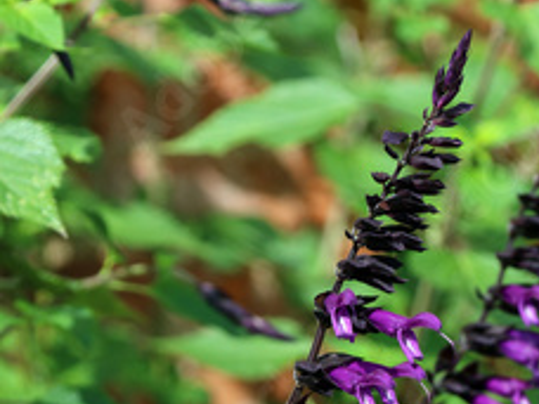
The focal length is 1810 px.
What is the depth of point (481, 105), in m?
0.886
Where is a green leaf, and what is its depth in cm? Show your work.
Pixel: (270, 119)
Endpoints: (166, 150), (353, 95)
Size in pixels = √((353 − 166)² + (150 − 95)²) = 195 px
Physical size ≈ 9.4 cm
Depth = focal length × physical size ÷ size in pixels = 1810 × 9.4 ÷ 195 = 87.3 cm
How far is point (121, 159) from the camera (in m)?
1.138
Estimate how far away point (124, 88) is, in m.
1.139
